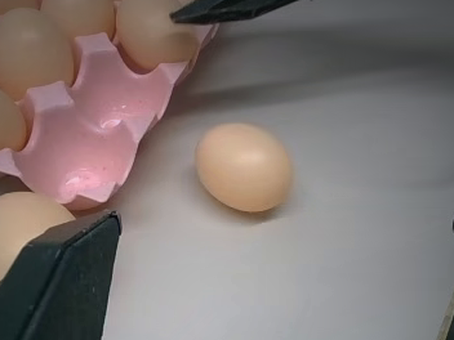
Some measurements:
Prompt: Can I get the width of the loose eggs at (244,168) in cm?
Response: 4.4 centimeters.

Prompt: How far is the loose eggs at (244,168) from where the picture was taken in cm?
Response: 22.3 centimeters.

